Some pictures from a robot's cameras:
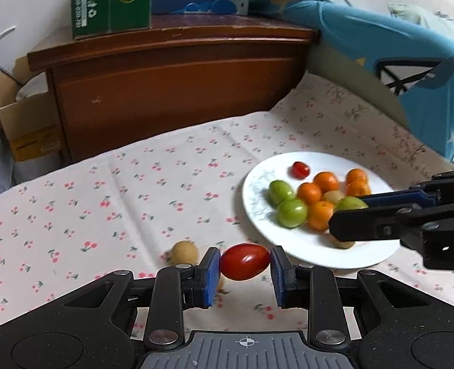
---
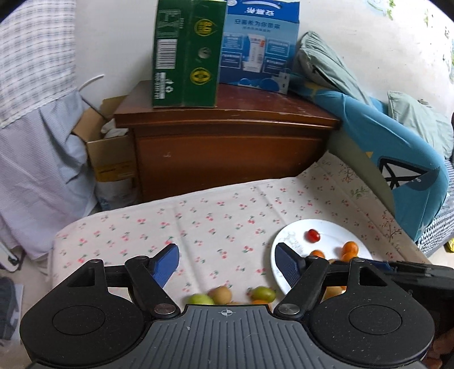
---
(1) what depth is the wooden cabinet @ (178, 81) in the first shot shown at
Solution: Roughly 432 mm
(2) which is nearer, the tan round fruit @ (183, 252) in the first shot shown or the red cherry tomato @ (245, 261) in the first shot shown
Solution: The red cherry tomato
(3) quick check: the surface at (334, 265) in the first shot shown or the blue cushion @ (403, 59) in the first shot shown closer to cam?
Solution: The surface at (334, 265) in the first shot shown
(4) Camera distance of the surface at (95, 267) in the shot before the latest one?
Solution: Roughly 251 mm
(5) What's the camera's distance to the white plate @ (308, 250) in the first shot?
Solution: Roughly 268 mm
